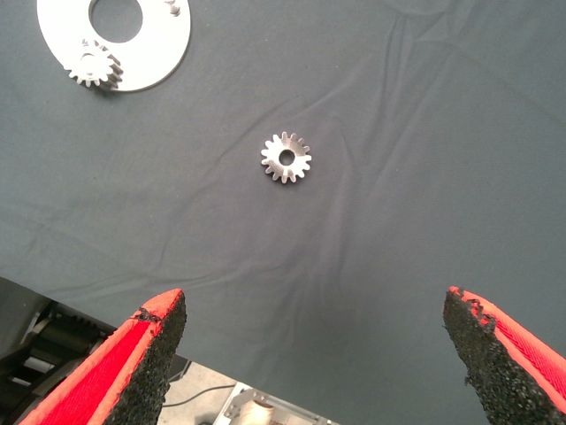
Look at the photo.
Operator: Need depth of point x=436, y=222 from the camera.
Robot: about 393 millimetres
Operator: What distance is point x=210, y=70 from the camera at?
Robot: about 344 millimetres
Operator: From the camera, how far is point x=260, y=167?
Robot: about 361 millimetres
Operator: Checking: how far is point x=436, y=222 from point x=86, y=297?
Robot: about 393 millimetres
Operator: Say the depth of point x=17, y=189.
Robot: about 331 millimetres
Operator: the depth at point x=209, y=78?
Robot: about 344 millimetres
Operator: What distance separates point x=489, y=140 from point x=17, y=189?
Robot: about 509 millimetres
